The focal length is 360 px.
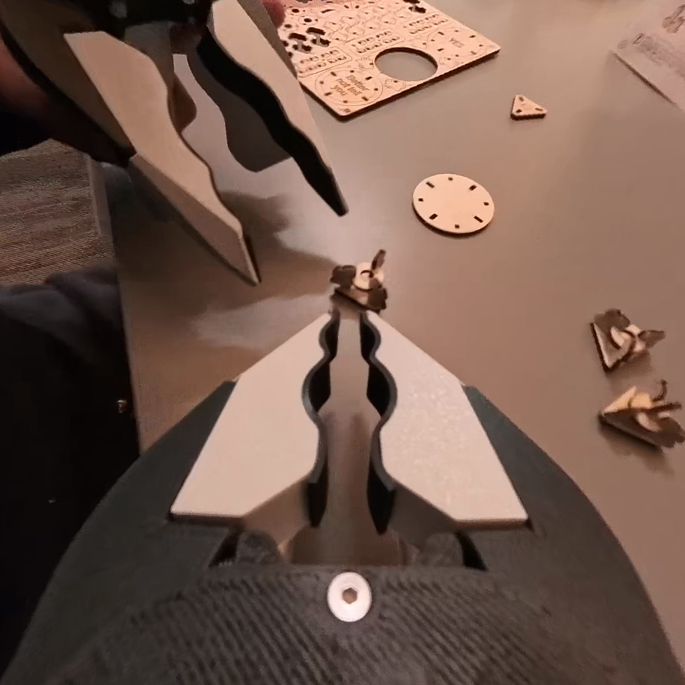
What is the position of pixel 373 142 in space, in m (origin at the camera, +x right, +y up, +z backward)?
(0.022, 0.144, -0.264)

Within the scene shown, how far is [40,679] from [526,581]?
0.219ft

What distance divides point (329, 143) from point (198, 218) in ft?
0.51

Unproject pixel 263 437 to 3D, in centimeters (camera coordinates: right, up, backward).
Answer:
(-1.7, -2.1, -7.9)

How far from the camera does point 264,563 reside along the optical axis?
5.6 centimetres

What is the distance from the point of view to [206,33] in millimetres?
155

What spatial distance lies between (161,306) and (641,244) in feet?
0.96

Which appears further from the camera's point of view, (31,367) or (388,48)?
(388,48)

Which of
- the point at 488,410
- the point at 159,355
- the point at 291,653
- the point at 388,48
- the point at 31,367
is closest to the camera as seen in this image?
the point at 291,653

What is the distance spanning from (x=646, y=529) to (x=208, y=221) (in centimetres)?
22.6

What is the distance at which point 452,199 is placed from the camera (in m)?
0.24

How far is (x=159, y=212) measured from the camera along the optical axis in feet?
0.59

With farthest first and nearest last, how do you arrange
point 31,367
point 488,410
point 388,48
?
point 388,48 → point 31,367 → point 488,410

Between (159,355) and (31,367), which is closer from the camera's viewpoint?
(159,355)

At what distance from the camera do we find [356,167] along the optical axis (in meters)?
0.25

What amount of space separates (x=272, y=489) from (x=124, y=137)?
136 mm

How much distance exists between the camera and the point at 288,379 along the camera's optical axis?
96 mm

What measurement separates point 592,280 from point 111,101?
25.0 cm

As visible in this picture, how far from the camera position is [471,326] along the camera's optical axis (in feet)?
0.64

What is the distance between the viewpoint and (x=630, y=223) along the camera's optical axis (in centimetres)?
23.6

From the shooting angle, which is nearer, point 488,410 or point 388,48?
point 488,410

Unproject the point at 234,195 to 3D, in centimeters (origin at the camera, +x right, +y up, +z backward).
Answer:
(-6.9, 9.4, -23.5)

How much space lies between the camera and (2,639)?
0.14m
